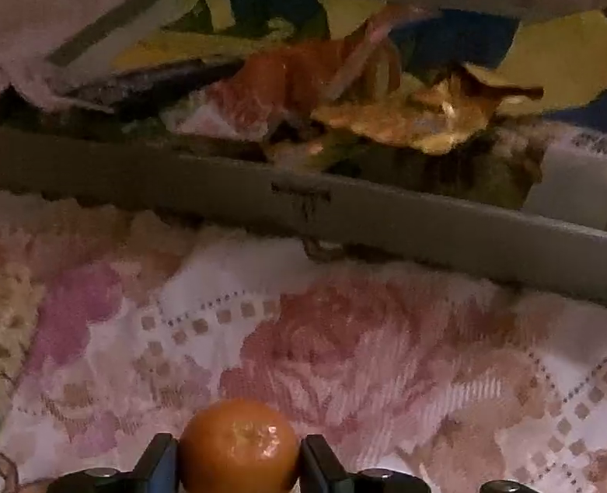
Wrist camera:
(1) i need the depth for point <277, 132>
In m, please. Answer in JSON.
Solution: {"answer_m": 0.238}
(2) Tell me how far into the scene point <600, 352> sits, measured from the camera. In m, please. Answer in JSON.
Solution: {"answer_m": 0.200}
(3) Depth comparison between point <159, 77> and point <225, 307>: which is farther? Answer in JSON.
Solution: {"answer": "point <159, 77>"}
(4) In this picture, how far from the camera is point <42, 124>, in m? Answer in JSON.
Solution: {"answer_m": 0.261}
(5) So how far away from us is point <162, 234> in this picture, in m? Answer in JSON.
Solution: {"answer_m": 0.251}
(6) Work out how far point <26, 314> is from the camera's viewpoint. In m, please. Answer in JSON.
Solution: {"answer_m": 0.200}
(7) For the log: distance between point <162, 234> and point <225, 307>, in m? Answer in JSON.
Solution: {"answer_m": 0.053}
